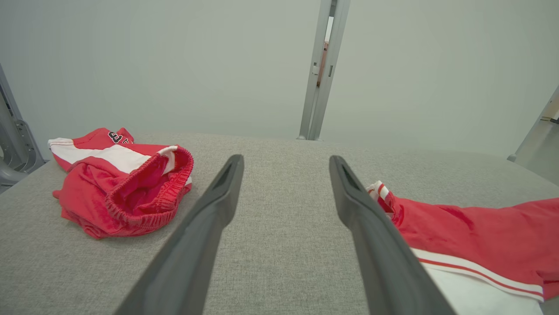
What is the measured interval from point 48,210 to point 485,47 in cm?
117.4

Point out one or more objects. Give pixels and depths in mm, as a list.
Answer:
- garment (471, 236): 245 mm

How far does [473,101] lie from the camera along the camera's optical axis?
31.31 inches

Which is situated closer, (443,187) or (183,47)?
(443,187)

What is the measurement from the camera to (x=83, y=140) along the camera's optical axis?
36.4 centimetres

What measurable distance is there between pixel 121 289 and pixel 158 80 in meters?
0.664

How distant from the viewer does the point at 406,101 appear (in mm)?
779

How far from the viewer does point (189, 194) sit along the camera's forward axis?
287 millimetres

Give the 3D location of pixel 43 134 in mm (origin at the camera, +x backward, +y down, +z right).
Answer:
(-740, -59, -864)

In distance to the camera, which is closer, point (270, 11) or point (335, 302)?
point (335, 302)

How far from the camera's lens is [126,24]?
60.4 cm

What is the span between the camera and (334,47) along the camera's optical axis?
0.674 m

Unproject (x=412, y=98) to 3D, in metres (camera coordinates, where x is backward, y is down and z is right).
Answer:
(-0.773, -0.189, 0.487)

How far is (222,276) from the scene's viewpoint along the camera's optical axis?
201 mm

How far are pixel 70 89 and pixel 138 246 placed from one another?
2.529 ft

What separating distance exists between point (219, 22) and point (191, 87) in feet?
0.726

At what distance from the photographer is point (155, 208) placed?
0.219 meters
